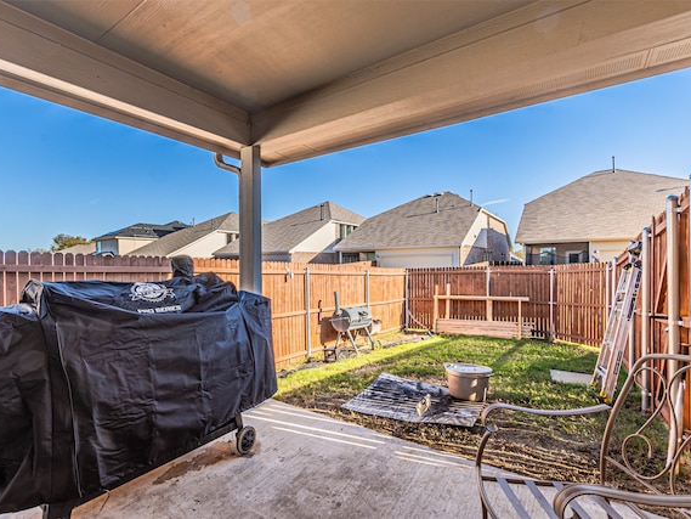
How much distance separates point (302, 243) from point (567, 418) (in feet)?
47.3

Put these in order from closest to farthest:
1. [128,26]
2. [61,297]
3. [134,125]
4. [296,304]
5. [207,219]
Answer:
[61,297] < [128,26] < [134,125] < [296,304] < [207,219]

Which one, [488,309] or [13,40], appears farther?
[488,309]

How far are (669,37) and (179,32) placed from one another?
274cm

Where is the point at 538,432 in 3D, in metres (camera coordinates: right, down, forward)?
(1.87, 1.68, 3.28)

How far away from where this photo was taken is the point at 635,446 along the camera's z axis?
3.05 metres

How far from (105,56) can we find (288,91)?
4.27 feet

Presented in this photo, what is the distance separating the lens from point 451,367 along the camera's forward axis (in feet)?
13.4

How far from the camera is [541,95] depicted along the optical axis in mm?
2441

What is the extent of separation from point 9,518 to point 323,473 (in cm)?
191

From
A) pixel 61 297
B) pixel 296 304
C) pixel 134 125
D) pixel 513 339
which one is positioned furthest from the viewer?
pixel 513 339

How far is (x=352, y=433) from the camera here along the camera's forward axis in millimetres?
3109

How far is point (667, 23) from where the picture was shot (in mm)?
1683

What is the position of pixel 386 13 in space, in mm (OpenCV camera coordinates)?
(232, -1406, 1896)

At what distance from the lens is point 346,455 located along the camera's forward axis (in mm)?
2690

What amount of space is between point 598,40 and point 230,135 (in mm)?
2759

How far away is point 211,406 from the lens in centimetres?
219

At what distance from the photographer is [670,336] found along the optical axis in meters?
2.66

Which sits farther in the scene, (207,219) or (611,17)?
(207,219)

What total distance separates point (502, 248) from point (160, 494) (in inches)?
808

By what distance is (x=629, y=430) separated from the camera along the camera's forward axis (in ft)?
10.7

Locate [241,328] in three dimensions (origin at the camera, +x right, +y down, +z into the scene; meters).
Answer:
(-0.81, 0.53, 2.49)

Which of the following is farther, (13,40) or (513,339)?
(513,339)
